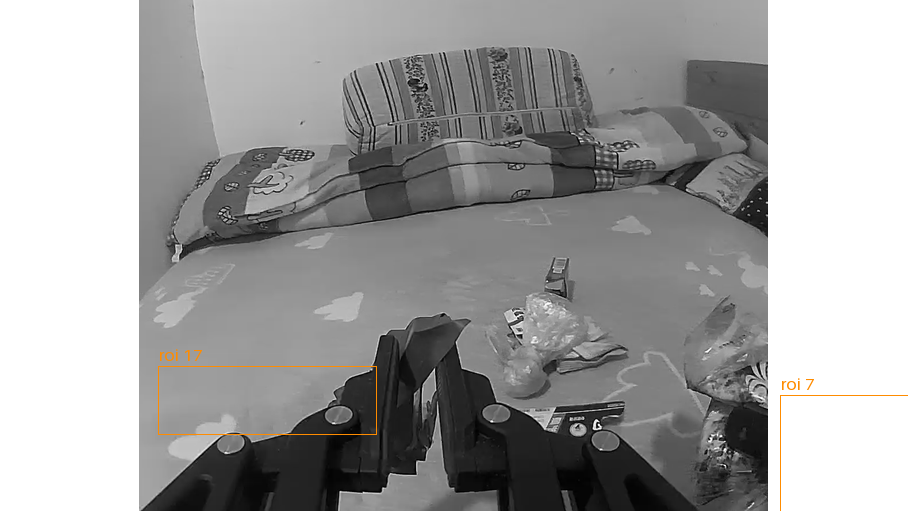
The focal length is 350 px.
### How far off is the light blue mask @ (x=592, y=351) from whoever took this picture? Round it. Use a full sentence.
The z-distance from the camera to the light blue mask @ (x=592, y=351) is 34 centimetres.

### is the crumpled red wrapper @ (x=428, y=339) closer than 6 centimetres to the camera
no

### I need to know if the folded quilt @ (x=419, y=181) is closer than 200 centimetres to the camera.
yes

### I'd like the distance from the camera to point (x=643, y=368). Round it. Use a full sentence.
From where the picture was taken, point (x=643, y=368) is about 34 centimetres away.

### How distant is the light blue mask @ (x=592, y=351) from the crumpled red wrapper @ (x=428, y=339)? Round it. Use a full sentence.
Between the crumpled red wrapper @ (x=428, y=339) and the light blue mask @ (x=592, y=351), the distance is 28 centimetres.

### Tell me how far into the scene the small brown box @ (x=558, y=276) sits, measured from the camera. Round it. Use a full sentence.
Along the camera's viewing axis, the small brown box @ (x=558, y=276) is 43 centimetres out.

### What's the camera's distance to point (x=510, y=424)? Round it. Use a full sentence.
Along the camera's viewing axis, point (x=510, y=424) is 7 centimetres out.

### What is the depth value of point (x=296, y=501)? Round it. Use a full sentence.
The range from the camera to point (x=296, y=501) is 5 centimetres.

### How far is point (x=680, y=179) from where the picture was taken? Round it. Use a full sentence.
The distance from the camera to point (x=680, y=179) is 85 centimetres.

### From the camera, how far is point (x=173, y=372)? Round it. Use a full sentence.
The depth of point (x=173, y=372) is 37 centimetres.

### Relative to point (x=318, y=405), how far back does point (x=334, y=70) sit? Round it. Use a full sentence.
Along the viewing axis, point (x=334, y=70) lies beyond point (x=318, y=405) by 68 centimetres.

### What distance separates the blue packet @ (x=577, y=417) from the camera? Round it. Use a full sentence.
From the viewpoint of this photo, the blue packet @ (x=577, y=417) is 27 centimetres away.

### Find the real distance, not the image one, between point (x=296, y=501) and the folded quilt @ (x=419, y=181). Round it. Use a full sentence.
The actual distance between point (x=296, y=501) and the folded quilt @ (x=419, y=181) is close to 82 centimetres.

